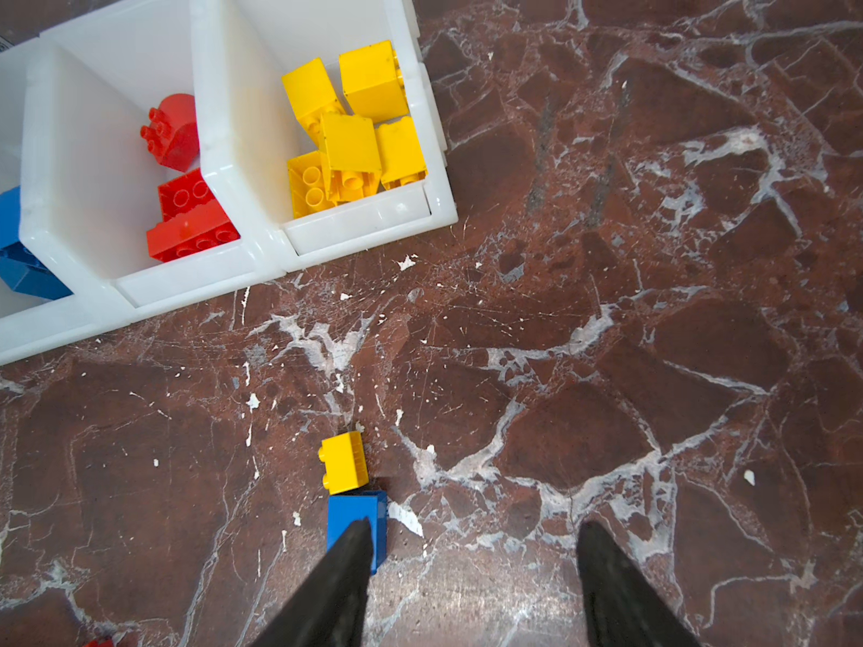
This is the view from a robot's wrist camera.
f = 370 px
A gripper closing on the yellow lego at pixel (340, 449) needs an opening of about 0.024 m.
As the crow flies, the blue lego at pixel (354, 505) to the yellow lego at pixel (340, 449) is 0.033 m.
In this photo, of the yellow brick at pixel (307, 84) and the blue lego at pixel (354, 505), the more distant one is the yellow brick.
Relative to the camera, the yellow lego at pixel (340, 449) sits at a depth of 0.230 m.
